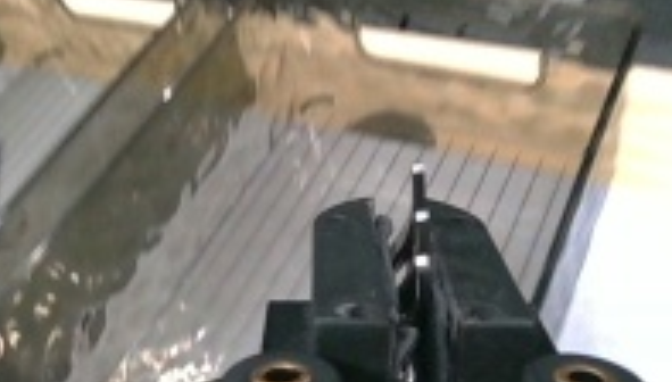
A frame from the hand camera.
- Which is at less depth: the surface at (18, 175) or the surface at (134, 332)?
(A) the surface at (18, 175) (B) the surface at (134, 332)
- (B) the surface at (134, 332)
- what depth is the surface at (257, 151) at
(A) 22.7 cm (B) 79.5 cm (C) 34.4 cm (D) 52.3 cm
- (C) 34.4 cm
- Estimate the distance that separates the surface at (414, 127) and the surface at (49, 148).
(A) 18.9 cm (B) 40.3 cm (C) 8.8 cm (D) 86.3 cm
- (A) 18.9 cm
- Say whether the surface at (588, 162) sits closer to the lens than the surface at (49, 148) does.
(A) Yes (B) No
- (A) Yes
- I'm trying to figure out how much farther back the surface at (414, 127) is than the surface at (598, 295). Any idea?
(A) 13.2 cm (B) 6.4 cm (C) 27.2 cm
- (B) 6.4 cm
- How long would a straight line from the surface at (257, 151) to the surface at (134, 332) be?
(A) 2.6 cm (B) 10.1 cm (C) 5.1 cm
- (B) 10.1 cm
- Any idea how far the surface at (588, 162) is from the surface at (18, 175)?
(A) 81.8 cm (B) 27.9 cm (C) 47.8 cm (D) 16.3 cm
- (B) 27.9 cm
